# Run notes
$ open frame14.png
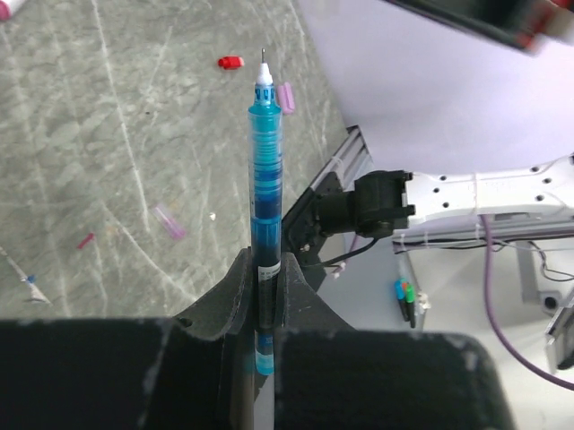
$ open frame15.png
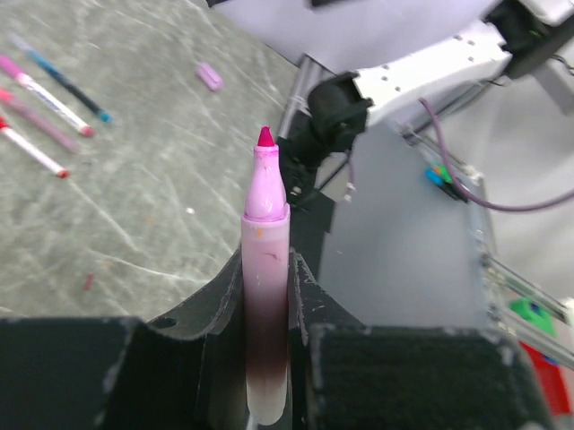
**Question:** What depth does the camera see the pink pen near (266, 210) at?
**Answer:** Approximately 10.1 cm.

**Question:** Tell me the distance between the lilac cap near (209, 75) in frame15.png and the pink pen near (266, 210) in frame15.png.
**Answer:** Approximately 49.8 cm.

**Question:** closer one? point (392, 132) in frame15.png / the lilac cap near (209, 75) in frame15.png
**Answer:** The lilac cap near (209, 75) in frame15.png.

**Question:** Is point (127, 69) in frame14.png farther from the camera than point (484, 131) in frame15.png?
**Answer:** No.

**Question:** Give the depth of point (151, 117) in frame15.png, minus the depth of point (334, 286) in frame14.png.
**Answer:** -12.0 cm.

